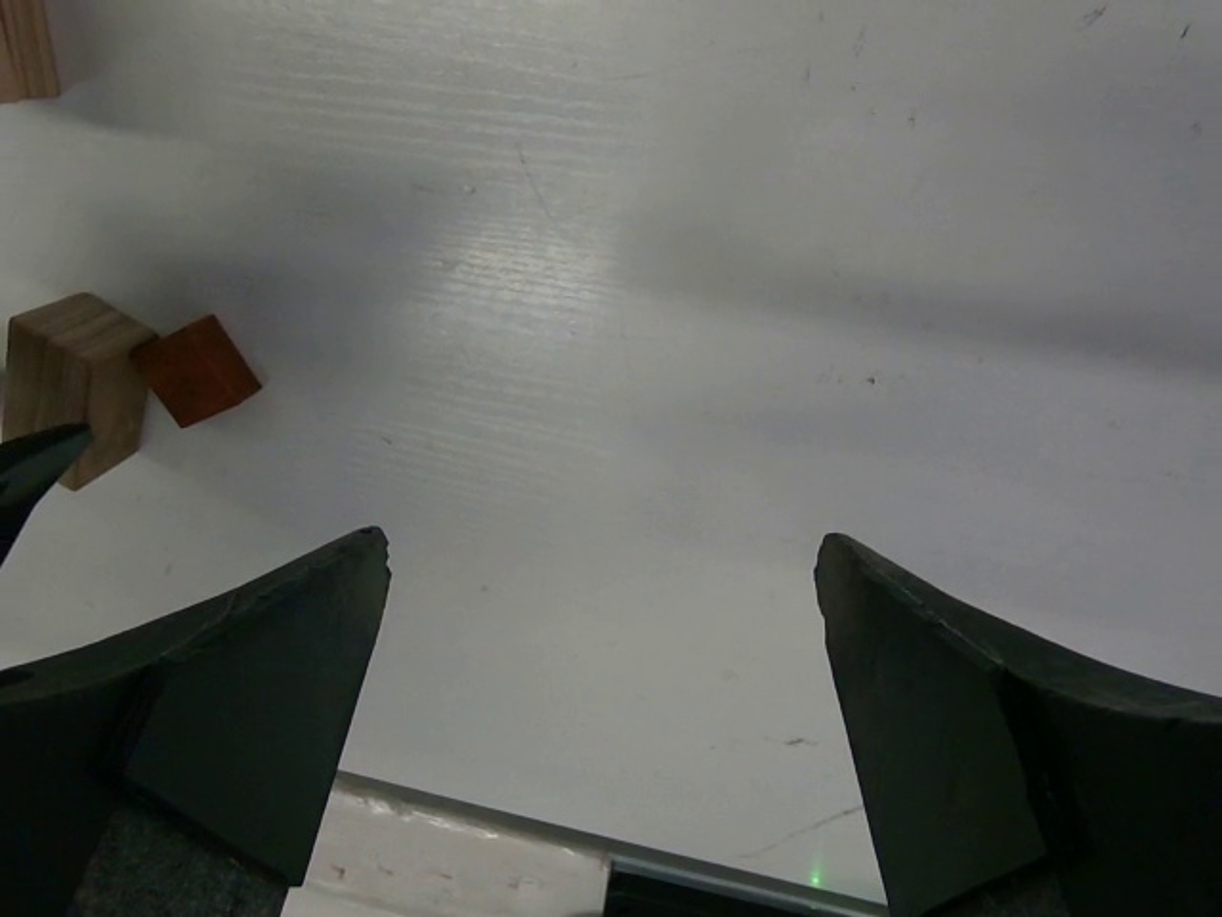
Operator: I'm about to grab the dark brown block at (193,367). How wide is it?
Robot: approximately 32 mm
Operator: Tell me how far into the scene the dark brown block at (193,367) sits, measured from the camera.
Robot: approximately 250 mm
